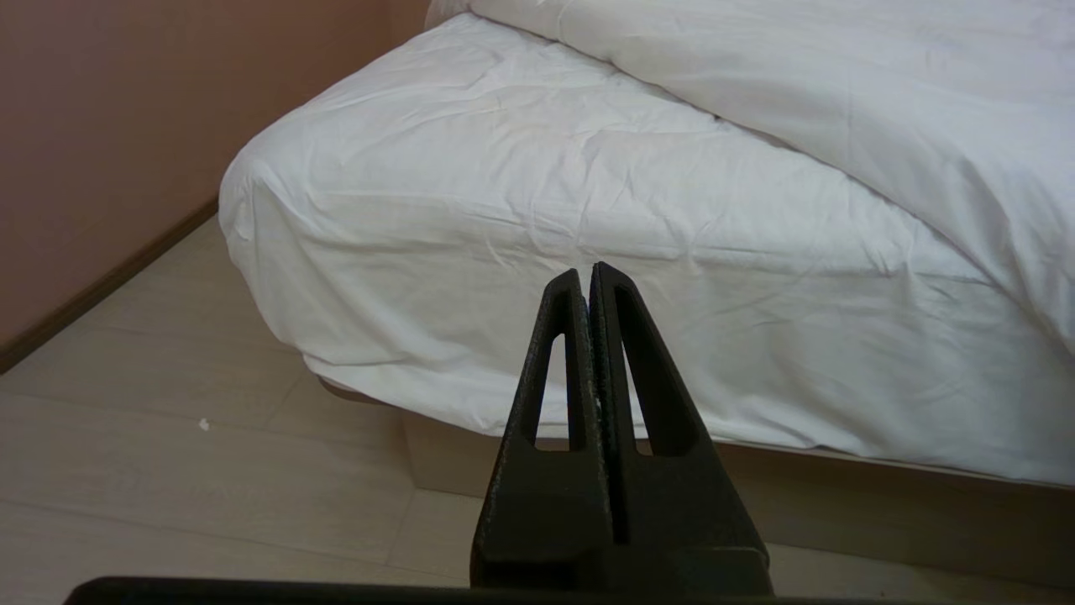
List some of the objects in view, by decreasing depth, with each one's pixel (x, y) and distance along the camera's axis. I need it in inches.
white bed sheet: [404, 228], 21.2 in
white duvet: [961, 113], 19.3 in

